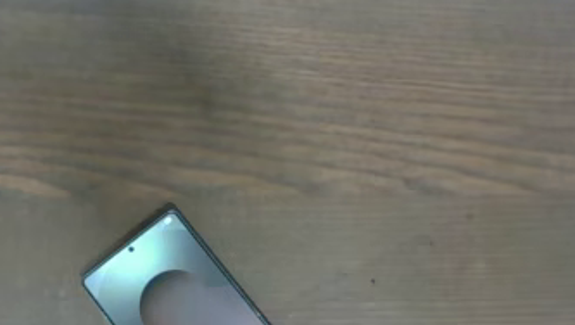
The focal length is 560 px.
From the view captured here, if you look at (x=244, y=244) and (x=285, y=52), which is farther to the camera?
(x=285, y=52)

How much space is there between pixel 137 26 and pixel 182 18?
0.04 meters

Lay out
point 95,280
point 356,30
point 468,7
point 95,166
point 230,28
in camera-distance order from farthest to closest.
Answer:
point 468,7 → point 356,30 → point 230,28 → point 95,166 → point 95,280

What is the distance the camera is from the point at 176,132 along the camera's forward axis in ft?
1.30

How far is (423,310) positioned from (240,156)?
0.17 m

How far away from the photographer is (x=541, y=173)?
0.46 m

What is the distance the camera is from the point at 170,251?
1.176 feet

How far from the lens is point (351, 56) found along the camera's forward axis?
453mm

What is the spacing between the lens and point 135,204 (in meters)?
0.37

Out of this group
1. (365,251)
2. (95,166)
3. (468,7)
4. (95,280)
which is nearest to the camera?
(95,280)

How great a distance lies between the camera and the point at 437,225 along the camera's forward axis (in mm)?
425

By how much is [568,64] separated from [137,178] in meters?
0.37

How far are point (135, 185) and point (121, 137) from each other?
0.04 m

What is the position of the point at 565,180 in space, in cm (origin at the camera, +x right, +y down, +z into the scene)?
(21.3, 1.4, 46.4)

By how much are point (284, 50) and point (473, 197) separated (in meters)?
0.18

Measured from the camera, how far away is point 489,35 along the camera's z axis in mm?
493

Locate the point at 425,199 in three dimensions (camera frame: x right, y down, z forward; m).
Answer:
(0.099, 0.027, 0.429)

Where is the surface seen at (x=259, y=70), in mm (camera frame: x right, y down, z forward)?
(-22, -70, 428)

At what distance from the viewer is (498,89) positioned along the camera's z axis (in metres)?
0.48

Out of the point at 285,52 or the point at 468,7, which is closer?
the point at 285,52

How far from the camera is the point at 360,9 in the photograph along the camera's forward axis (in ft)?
1.54

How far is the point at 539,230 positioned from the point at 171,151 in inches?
11.02

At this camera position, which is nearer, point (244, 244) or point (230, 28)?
point (244, 244)
